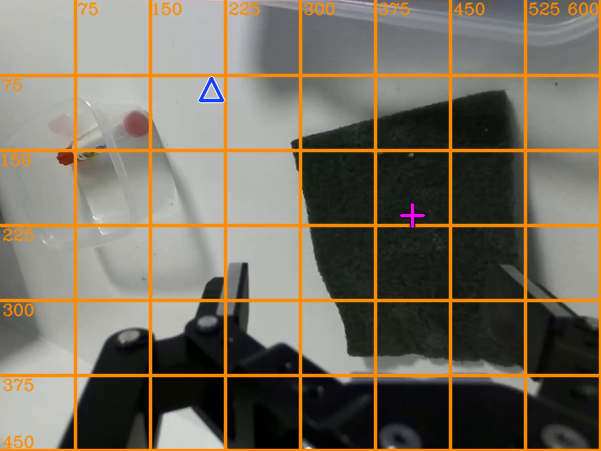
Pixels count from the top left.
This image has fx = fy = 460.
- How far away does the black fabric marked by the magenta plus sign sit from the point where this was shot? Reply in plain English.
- About 24.5 cm.
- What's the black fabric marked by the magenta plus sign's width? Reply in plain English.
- About 12.5 cm, judging by the image.
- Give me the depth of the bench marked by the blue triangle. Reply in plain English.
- Roughly 31.6 cm.
